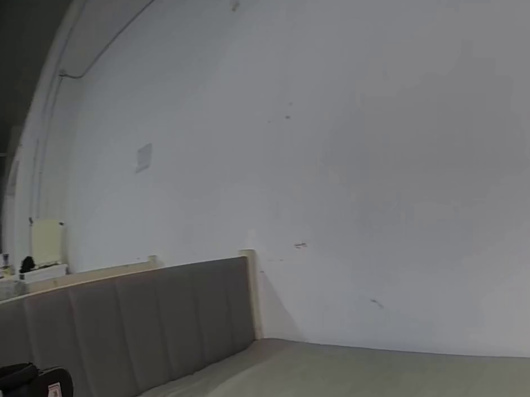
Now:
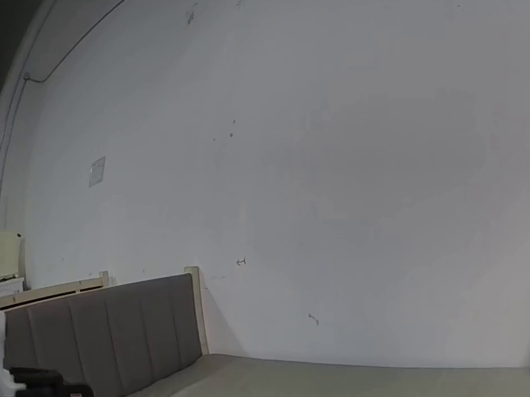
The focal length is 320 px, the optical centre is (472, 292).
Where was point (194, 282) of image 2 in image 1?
[250, 264]
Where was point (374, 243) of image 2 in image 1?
[444, 226]
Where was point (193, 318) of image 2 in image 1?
[247, 302]
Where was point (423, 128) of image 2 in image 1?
[494, 110]
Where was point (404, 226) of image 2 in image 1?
[475, 210]
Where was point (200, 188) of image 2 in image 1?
[256, 171]
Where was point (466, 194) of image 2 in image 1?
out of view
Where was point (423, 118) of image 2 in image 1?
[493, 100]
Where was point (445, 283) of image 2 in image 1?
[517, 270]
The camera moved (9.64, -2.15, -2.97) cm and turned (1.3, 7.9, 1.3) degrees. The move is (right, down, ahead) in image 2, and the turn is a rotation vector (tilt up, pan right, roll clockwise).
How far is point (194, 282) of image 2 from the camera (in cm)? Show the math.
In image 1: (250, 264)
Lens distortion: too large to triangulate
Depth by eye ≈ 104.4 cm
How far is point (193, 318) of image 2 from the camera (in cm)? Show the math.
In image 1: (247, 302)
Lens distortion: too large to triangulate
Depth by eye ≈ 102.6 cm
